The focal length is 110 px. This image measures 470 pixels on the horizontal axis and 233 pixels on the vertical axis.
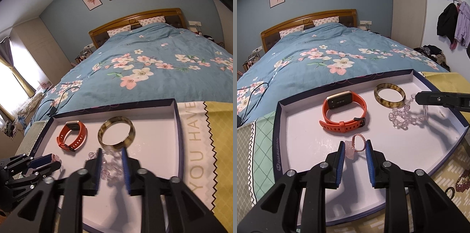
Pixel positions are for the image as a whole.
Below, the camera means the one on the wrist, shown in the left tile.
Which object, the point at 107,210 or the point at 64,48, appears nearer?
the point at 107,210

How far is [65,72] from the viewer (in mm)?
2364

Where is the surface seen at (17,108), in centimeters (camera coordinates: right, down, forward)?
(-211.2, -22.3, 165.8)

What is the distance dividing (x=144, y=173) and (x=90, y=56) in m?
1.512

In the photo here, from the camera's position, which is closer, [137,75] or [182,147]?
[182,147]

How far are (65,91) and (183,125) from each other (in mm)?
871

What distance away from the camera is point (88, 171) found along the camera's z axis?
7.7cm

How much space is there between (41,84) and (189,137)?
282.2cm

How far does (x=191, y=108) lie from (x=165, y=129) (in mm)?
58

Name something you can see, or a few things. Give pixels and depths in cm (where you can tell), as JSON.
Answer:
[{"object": "window", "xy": [2, 75]}, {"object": "crystal beads", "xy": [110, 164], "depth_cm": 14.2}]

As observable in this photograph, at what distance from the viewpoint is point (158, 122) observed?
0.540 feet

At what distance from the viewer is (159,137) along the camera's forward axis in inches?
5.75

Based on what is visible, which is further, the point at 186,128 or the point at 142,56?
the point at 142,56

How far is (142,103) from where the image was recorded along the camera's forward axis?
171 mm

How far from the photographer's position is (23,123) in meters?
1.470

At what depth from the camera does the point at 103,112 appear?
20.4cm

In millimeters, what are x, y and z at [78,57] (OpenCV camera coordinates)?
(-814, -1321, 2072)

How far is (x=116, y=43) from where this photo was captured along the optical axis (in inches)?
49.62
